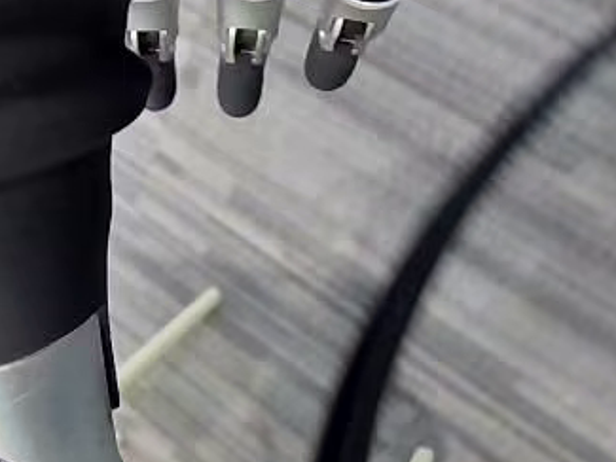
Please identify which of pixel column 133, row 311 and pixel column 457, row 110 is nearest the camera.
pixel column 457, row 110

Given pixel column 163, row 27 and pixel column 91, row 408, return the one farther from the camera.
pixel column 163, row 27

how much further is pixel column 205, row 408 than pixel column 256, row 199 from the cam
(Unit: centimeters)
17.3 cm

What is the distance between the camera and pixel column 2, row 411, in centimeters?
6.9 cm

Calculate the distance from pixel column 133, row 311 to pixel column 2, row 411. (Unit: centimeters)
85.8 cm

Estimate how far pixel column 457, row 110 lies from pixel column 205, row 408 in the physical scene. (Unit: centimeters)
58.2 cm

